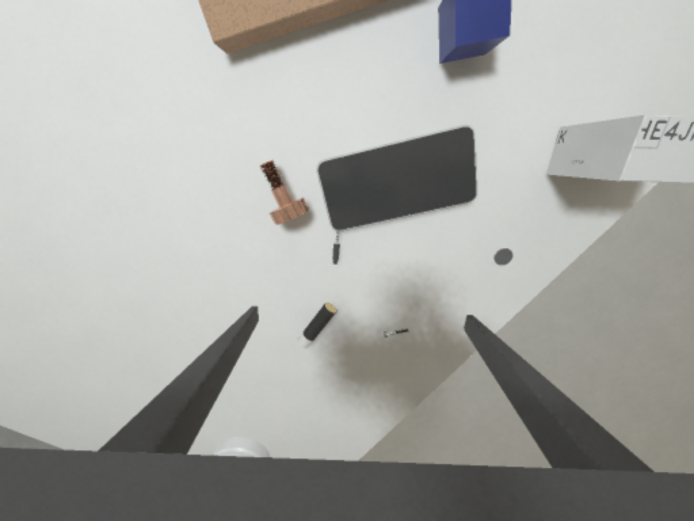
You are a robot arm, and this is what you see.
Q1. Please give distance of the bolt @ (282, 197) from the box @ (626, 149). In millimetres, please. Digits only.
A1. 275

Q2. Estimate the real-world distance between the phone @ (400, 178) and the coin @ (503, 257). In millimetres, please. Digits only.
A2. 152

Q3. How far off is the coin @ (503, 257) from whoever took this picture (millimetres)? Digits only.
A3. 303

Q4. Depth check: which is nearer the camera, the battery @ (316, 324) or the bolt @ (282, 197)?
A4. bolt

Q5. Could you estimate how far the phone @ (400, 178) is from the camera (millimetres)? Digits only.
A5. 267

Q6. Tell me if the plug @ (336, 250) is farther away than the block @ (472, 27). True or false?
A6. True.

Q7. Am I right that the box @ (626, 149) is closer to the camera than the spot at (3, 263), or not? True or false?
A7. True.

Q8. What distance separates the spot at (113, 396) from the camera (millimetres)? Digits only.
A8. 397

